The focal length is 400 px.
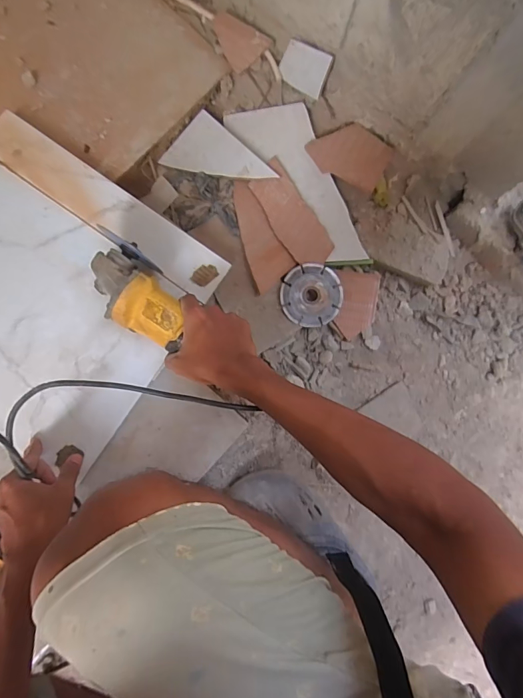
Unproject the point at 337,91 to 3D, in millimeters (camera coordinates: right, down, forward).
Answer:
(119, -401, 621)

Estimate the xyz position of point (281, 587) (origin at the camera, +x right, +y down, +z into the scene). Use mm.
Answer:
(14, 169, 282)

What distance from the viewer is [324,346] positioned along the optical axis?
2.111 ft

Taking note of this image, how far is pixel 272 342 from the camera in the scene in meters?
0.635

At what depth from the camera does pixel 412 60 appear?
510 mm

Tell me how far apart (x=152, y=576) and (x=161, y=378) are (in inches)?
14.81

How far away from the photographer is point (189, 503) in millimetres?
279

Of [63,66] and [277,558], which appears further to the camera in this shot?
[63,66]

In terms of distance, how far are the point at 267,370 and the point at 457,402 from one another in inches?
15.44

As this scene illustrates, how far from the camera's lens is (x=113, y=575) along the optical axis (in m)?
0.228

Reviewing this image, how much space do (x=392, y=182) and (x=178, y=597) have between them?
0.627 meters

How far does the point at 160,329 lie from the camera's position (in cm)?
51.1

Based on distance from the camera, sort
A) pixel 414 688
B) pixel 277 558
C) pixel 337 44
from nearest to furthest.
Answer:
pixel 277 558 → pixel 414 688 → pixel 337 44

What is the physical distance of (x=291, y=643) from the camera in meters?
0.267

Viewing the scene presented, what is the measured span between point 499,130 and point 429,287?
22.9 centimetres

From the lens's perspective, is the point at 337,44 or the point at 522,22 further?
the point at 337,44

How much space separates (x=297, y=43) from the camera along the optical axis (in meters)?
0.604

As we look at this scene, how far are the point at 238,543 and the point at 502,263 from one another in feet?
1.932

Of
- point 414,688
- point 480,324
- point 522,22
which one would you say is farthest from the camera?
point 480,324

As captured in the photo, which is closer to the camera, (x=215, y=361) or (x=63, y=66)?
(x=215, y=361)

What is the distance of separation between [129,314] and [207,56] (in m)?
0.457

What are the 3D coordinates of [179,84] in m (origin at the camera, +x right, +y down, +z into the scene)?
(-0.132, -0.425, 0.639)

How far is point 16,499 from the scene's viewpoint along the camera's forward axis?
1.481 ft
